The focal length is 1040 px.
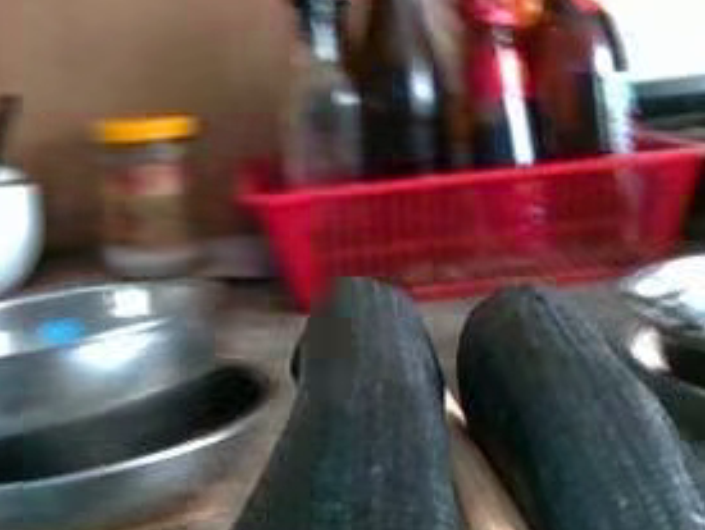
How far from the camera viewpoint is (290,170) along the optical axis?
0.674 m

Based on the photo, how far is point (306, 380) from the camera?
0.081 meters

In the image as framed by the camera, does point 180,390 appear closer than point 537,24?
Yes

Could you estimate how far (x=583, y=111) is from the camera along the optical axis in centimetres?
66.5

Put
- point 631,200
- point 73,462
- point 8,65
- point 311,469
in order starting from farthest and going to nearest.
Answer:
point 8,65 > point 631,200 > point 73,462 > point 311,469

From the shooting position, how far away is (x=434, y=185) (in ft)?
2.049

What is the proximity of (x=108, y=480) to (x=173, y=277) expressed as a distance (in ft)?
1.441

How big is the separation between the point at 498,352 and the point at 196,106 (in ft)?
2.484

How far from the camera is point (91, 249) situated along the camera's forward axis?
83.2cm

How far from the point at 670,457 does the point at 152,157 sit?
2.266ft

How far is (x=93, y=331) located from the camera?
0.414m

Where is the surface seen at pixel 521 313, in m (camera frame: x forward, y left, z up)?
(0.089, -0.014, -0.004)

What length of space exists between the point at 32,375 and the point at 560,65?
1.452 feet

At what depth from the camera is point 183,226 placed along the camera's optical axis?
0.757m

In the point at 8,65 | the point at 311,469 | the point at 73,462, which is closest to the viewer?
the point at 311,469

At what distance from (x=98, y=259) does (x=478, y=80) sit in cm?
32.4

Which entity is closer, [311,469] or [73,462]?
[311,469]

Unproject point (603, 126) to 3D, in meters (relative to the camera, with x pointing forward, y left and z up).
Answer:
(0.662, -0.159, 0.089)

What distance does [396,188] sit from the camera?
2.036ft

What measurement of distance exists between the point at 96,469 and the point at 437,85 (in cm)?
42.2

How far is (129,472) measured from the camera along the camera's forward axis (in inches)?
12.61

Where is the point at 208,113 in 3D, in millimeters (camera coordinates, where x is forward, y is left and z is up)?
(821, 114, 120)
